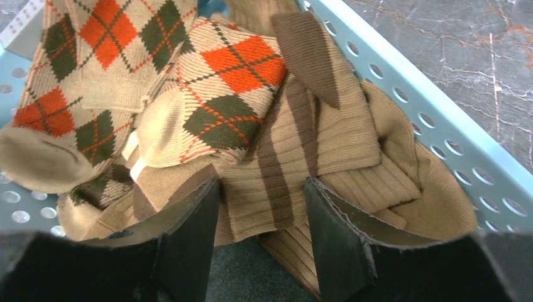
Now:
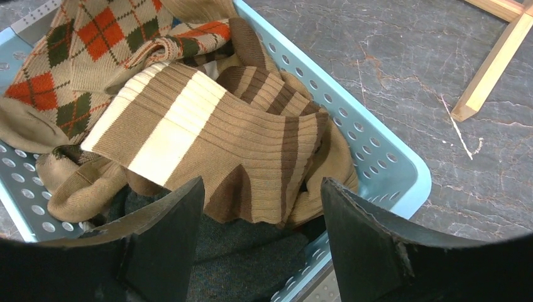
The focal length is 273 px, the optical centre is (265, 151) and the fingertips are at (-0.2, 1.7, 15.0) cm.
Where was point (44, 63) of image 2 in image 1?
[50, 77]
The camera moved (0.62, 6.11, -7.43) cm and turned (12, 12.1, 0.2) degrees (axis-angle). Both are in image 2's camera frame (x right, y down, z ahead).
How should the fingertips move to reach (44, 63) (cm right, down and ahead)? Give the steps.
Match in image 1: (50, 77)
Lens distortion: small
Corrected for the turn = (50, 77) rotated by (-12, -12.1, -0.2) degrees = (-52, 127)
Parallax in x = -52 - 44 = -96 px
Pixels from centre = -52 - 265 = -317 px
Depth = (focal length * move right - pixels from centre * move ahead) / parallax = (273 * 0.62 - (-317) * (-7.43)) / (-96) = (169.26 - 2355.31) / (-96) = -2186.05 / (-96) = 22.8 cm
Right of the camera ~ -18.7 cm
Down from the camera ~ -7.5 cm
Offset = (right, down, depth) - fingertips = (-18.7, -7.5, 22.8) - (-0.2, 1.7, 15.0) = (-18.5, -9.2, 7.8) cm
Between the fingers? no
